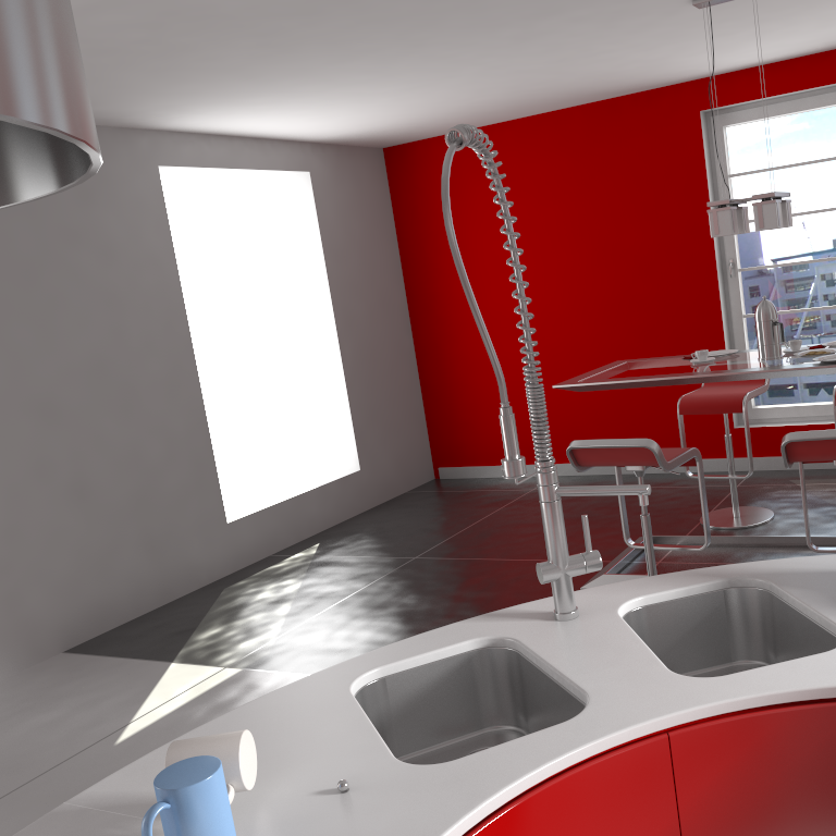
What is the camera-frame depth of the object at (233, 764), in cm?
130.5
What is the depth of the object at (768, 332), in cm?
437.4
